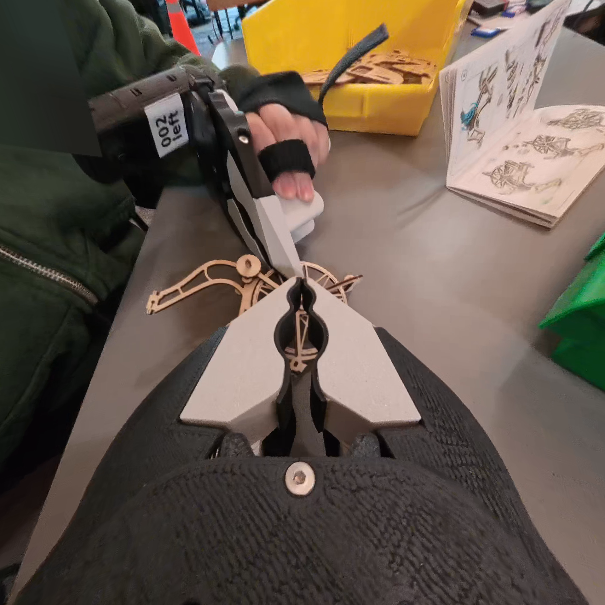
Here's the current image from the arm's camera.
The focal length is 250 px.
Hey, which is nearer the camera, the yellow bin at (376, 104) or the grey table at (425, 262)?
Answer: the grey table
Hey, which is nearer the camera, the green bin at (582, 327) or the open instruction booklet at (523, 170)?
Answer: the green bin
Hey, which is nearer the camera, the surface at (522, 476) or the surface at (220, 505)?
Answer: the surface at (220, 505)
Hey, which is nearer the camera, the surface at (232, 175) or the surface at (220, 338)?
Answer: the surface at (220, 338)
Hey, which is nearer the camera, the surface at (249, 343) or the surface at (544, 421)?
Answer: the surface at (249, 343)
